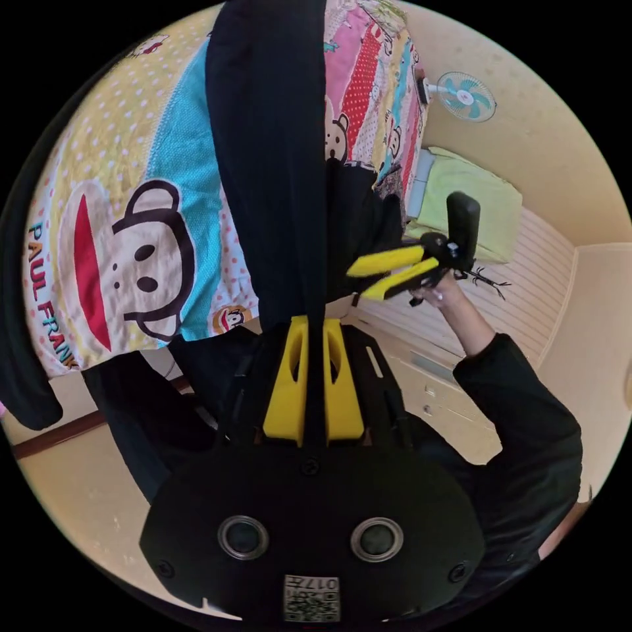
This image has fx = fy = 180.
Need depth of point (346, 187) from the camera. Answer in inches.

11.1 in

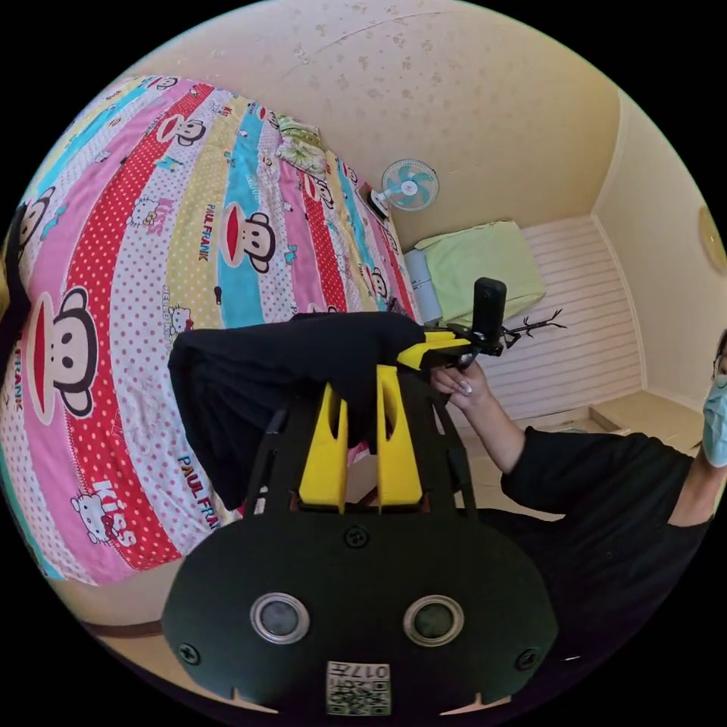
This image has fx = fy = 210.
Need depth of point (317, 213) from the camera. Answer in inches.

24.7 in

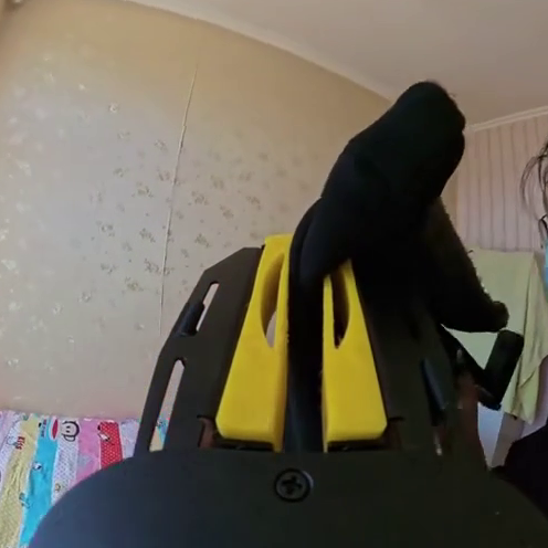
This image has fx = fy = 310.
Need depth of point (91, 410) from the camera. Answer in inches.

54.5 in

